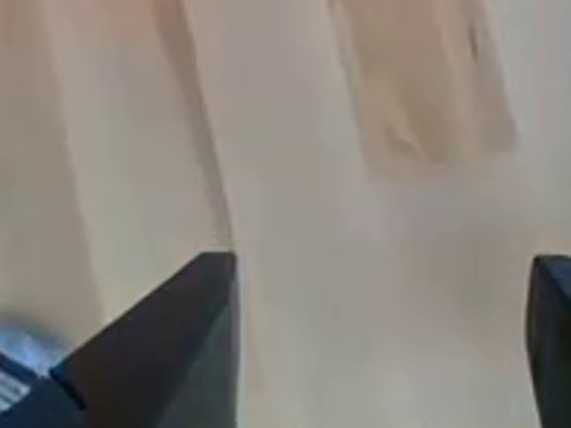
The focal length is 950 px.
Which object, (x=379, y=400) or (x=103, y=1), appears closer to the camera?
(x=379, y=400)

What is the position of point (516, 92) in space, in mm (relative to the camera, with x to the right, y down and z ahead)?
(65, -34, 264)

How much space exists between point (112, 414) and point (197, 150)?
0.724 ft

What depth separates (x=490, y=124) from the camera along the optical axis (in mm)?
266

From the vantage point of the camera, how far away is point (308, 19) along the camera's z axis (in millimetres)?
280

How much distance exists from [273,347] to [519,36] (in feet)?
0.373

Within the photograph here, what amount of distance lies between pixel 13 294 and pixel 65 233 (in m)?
0.026

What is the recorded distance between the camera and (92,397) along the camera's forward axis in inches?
2.91

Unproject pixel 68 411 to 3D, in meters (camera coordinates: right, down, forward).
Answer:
(-0.016, 0.014, 0.071)

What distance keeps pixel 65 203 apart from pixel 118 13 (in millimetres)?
61

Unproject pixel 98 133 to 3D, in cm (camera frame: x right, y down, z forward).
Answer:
(-5.8, -2.5, 29.8)

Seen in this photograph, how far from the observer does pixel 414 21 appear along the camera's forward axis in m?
0.271

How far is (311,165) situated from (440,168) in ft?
0.123

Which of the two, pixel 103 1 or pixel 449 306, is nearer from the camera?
pixel 449 306

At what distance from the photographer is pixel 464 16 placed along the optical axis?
26.8cm

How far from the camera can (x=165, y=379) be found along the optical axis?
77mm

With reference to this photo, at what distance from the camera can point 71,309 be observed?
11.80 inches

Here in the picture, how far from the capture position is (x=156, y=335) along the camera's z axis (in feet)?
0.279

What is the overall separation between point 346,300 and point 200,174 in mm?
58

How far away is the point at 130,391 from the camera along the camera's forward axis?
75mm
